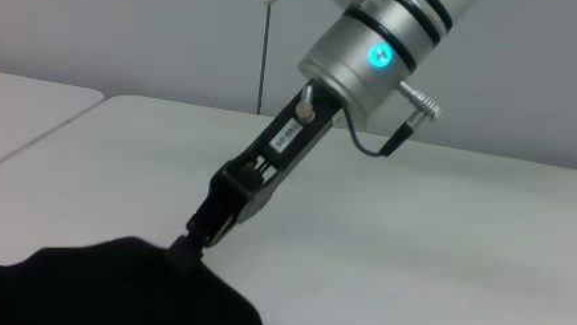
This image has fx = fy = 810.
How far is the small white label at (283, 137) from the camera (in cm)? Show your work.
Actual span ≈ 2.1 cm
Edge pixels: (274, 149), (297, 122)
Apparent span = √((297 - 274)² + (149 - 122)²) = 35 px
Distance = focal length × actual span / apparent span = 810 × 2.1 / 35 = 48.6 cm
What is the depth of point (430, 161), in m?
0.80
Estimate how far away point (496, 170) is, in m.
0.80
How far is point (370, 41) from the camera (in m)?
0.48
